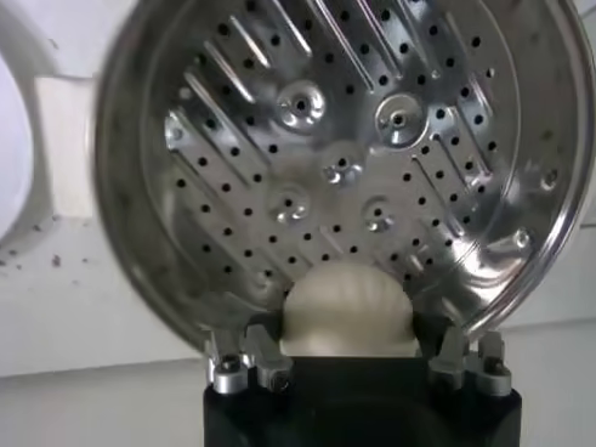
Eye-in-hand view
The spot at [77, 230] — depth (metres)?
0.450

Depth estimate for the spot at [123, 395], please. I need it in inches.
19.4

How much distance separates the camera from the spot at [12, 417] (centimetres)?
47.3

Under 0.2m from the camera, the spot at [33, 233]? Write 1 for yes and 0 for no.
0

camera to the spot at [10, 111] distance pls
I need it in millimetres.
383

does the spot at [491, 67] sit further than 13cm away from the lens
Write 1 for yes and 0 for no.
1

